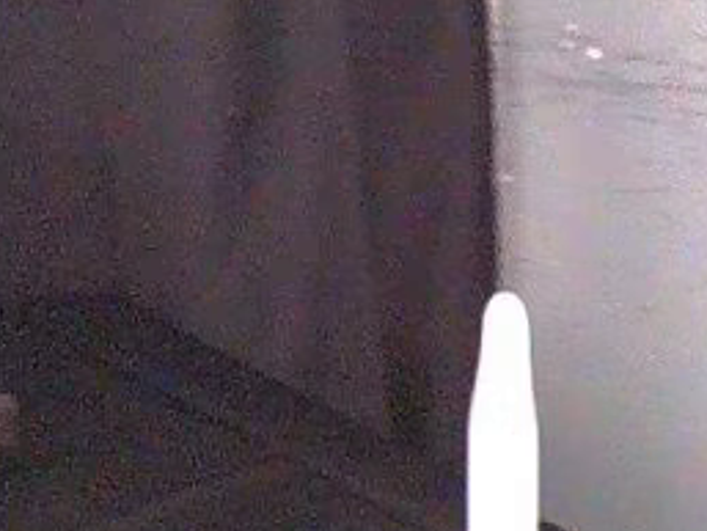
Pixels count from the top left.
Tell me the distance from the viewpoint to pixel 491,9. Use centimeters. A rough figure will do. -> 86
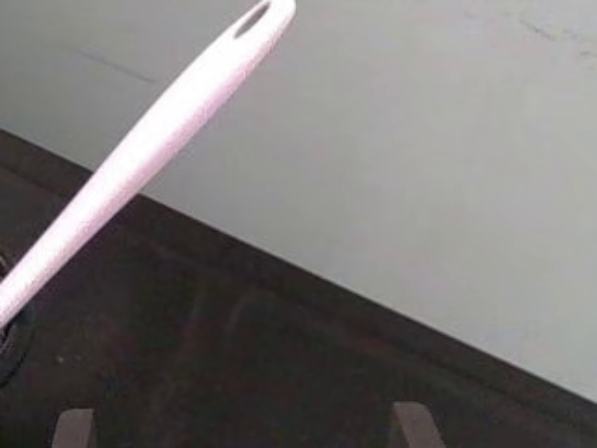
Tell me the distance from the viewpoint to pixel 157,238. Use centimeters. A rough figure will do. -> 41
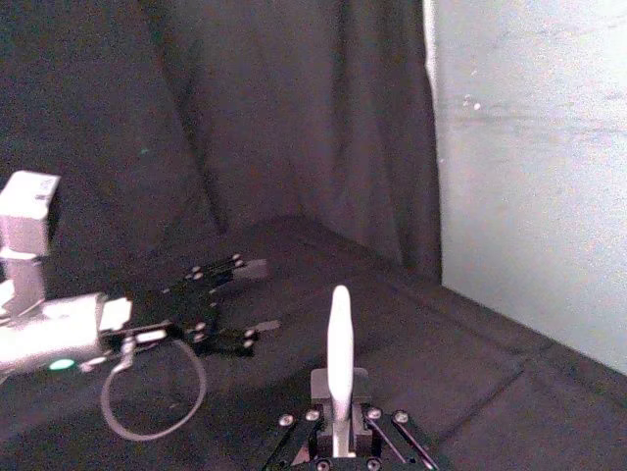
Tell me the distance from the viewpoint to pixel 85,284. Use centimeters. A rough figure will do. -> 73
